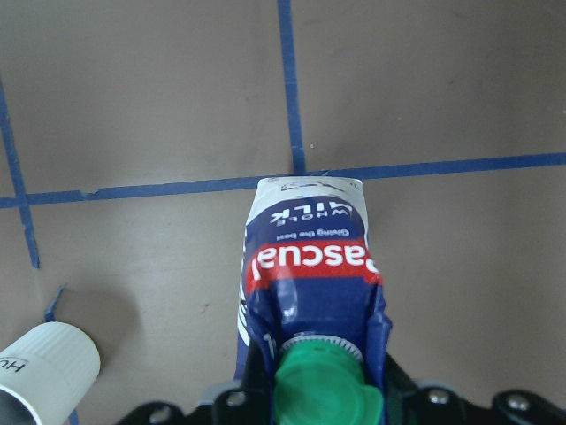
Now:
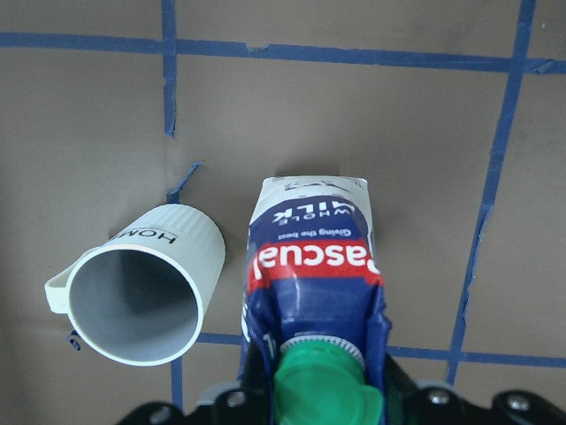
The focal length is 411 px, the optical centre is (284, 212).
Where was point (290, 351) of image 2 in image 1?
moved
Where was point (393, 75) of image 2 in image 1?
[202, 199]
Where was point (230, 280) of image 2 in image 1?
[111, 379]
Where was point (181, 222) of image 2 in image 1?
[42, 344]
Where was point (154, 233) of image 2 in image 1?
[6, 363]
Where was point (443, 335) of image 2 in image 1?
hidden
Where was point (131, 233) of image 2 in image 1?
out of view
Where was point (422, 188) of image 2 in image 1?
hidden
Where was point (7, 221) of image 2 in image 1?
out of view
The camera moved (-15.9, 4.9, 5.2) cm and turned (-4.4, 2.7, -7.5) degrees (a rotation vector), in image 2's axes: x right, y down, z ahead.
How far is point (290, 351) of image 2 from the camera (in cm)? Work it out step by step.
In image 1: it moved, so can't triangulate
Depth by eye: about 14.6 cm
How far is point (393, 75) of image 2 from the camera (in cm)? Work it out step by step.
In image 1: (202, 199)
Lens distortion: small
With the camera's turn undone = (202, 199) rotated by (4.4, -2.7, 7.5) degrees = (186, 155)
Parallax in x = 186 - 393 = -207 px
Pixels from centre = 186 - 284 = -98 px
Depth = (focal length * move right - pixels from centre * move ahead) / parallax = (411 * (-15.9) - (-98) * 5.2) / (-207) = (-6534.9 - (-509.6)) / (-207) = -6025.3 / (-207) = 29.1 cm
